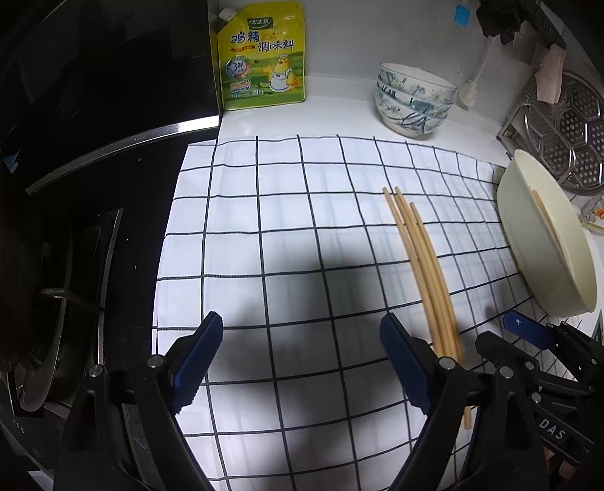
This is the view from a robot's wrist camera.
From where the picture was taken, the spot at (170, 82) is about 197 mm away.
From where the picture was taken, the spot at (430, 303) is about 176 mm away.
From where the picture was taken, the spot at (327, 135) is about 245 mm away.
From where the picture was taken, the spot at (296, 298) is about 171 mm away.
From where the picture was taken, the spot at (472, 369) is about 151 mm away.
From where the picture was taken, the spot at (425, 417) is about 132 mm away.
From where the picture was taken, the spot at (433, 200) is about 236 mm away.
